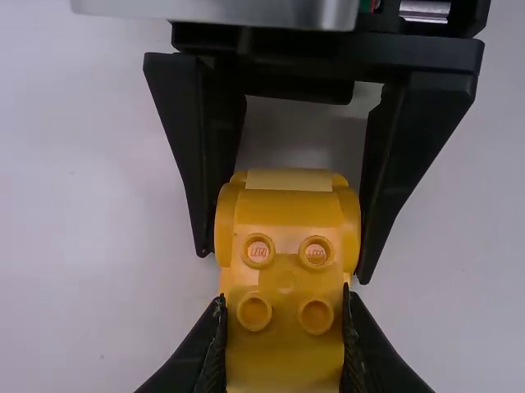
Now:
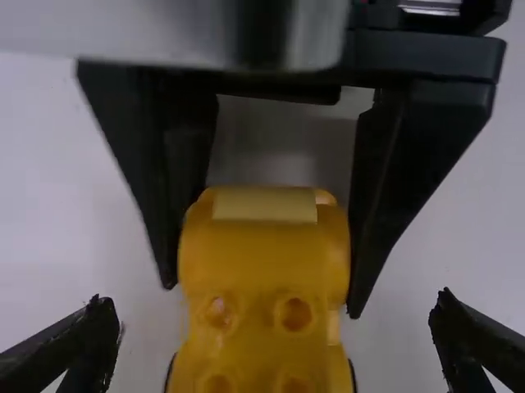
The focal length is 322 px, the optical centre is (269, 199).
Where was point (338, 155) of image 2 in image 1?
[351, 150]
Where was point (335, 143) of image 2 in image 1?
[348, 139]
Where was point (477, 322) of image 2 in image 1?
on the gripper
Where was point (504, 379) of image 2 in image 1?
on the gripper
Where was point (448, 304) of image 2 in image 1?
on the gripper
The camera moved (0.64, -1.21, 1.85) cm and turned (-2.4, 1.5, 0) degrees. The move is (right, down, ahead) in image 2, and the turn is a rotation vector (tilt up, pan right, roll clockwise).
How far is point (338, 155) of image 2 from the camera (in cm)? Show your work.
Match in image 1: (351, 150)
Lens distortion: small
With the camera's turn undone = (351, 150) rotated by (2.4, -1.5, 0) degrees = (343, 136)
Shift in y = 136 - 155 = -19 px
Pixels from centre = 136 - 199 = -63 px
Depth = (focal length * move down - pixels from centre * move ahead) / shift = (322 * (-1.21) - (-63) * 1.85) / (-19) = (-389.62 - (-116.55)) / (-19) = -273.07 / (-19) = 14.4 cm
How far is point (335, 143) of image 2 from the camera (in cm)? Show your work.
Match in image 1: (348, 139)
Lens distortion: small
With the camera's turn undone = (348, 139) rotated by (2.4, -1.5, 0) degrees = (340, 125)
Shift in y = 125 - 143 = -18 px
Pixels from centre = 125 - 199 = -74 px
Depth = (focal length * move down - pixels from centre * move ahead) / shift = (322 * (-1.21) - (-74) * 1.85) / (-18) = (-389.62 - (-136.9)) / (-18) = -252.72 / (-18) = 14.0 cm
